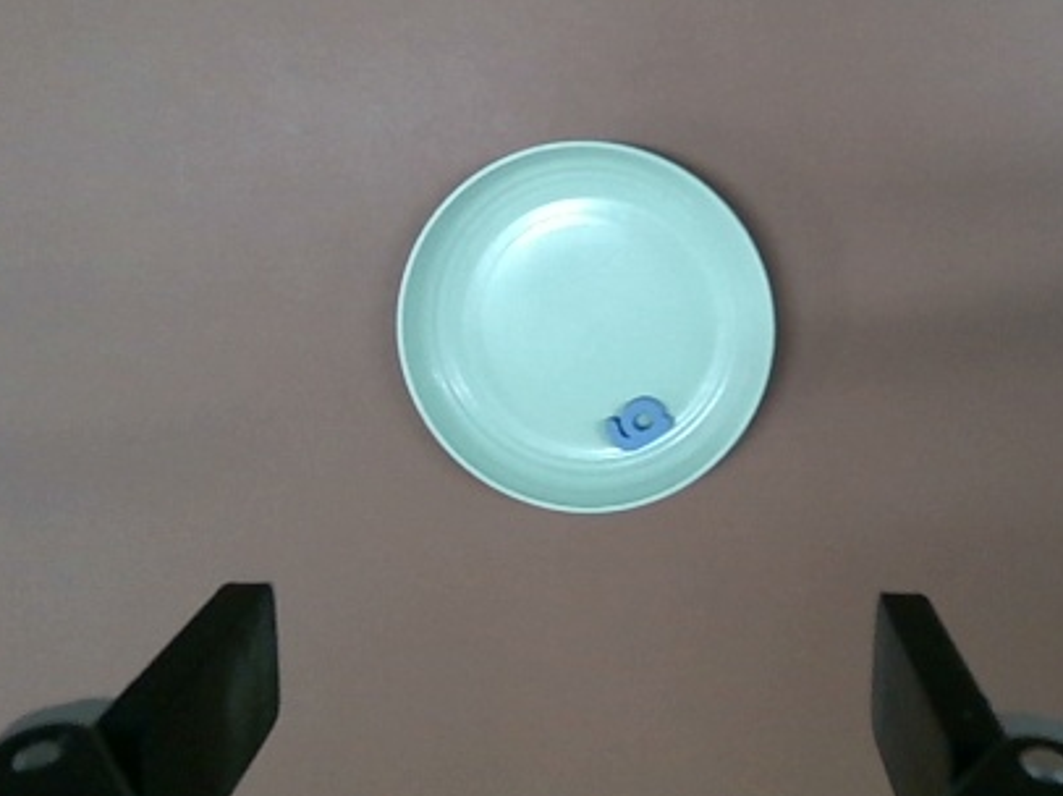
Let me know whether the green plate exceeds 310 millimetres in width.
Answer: No.
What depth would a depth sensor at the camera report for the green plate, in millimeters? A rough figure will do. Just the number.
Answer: 556
